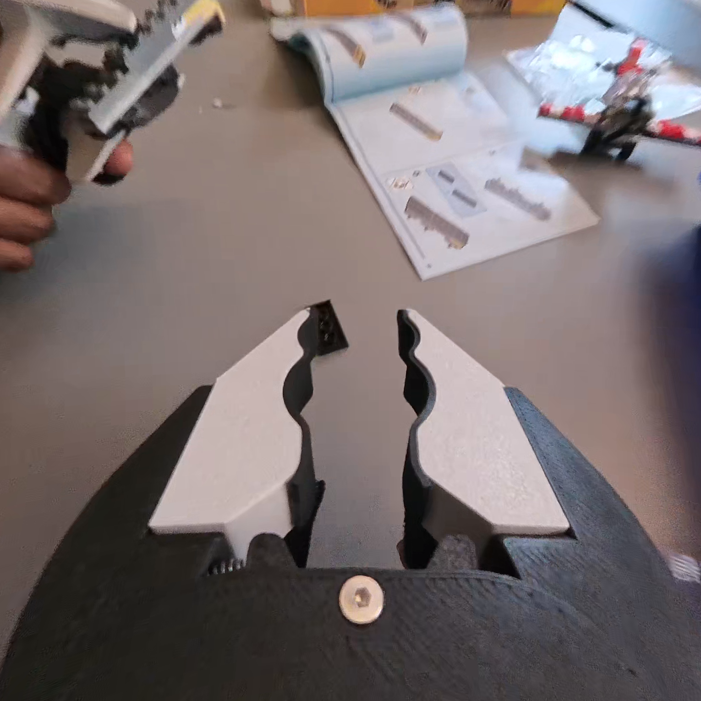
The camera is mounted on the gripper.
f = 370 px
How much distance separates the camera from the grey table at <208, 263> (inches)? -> Roughly 9.3 in.
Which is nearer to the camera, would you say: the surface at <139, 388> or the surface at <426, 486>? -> The surface at <426, 486>.
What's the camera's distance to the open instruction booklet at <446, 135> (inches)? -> Roughly 11.1 in.
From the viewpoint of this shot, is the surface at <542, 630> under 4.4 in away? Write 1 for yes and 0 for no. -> 1
